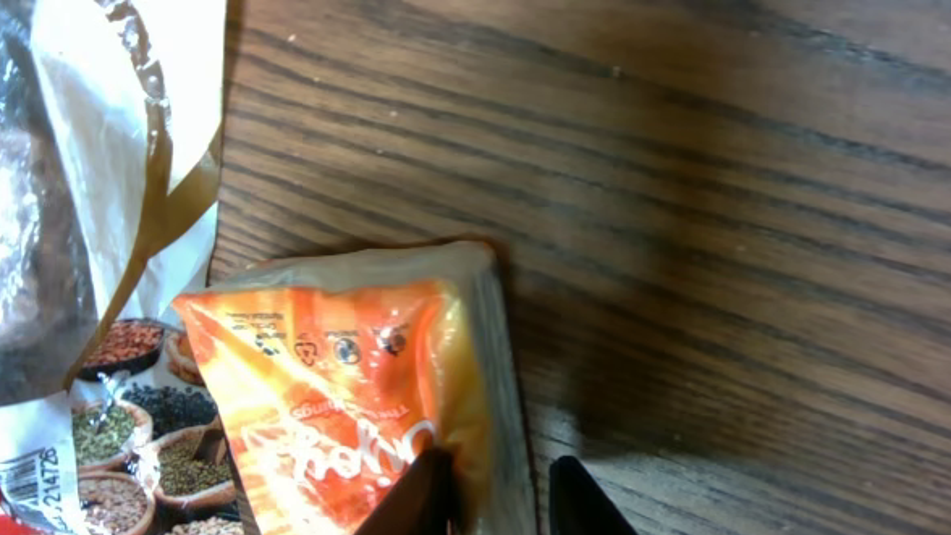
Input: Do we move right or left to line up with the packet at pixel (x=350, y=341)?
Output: left
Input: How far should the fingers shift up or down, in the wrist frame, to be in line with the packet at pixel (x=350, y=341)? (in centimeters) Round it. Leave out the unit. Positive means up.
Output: 3
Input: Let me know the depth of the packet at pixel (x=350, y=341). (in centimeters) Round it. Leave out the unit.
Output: 9
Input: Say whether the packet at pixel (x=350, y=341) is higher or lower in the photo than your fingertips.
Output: higher
